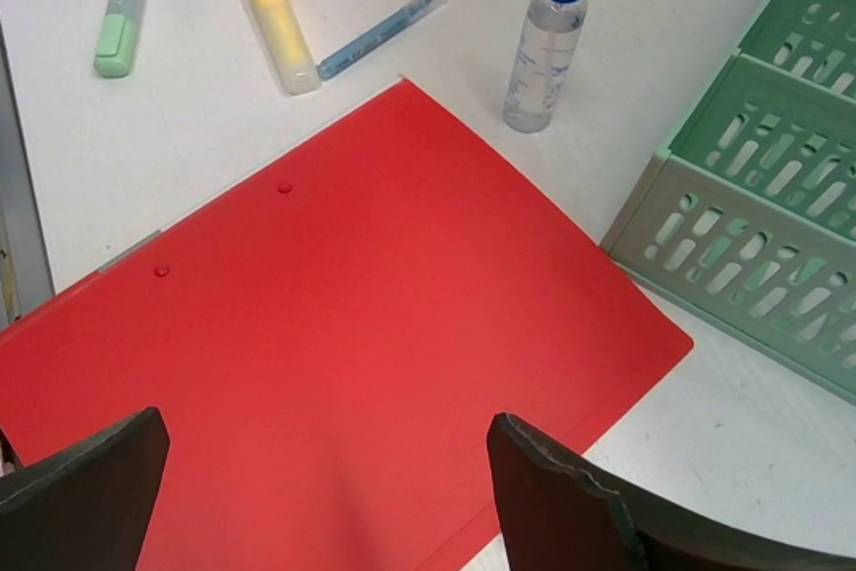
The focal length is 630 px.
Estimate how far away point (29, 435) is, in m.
0.31
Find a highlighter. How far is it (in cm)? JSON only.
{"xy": [276, 16], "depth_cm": 43.3}
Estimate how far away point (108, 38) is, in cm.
43.0
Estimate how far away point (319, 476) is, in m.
0.31
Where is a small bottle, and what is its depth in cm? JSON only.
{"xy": [559, 7], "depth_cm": 32.6}
